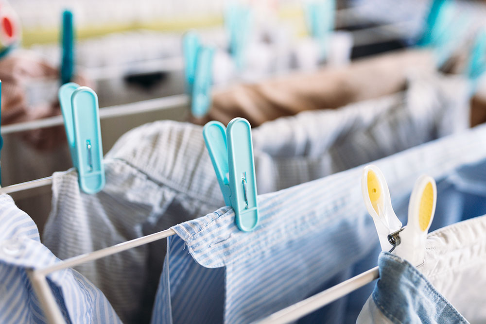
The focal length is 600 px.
Which is nearest the camera out of the blue clothespin at 234,168 and the beige towel at 318,88?
the blue clothespin

Tell which of the clothespin spring at 244,188 and the blue clothespin at 234,168 is physically bigger.
the blue clothespin

How far does the camera sit from the white clothespin at 390,221 (centimeters)?
39 centimeters

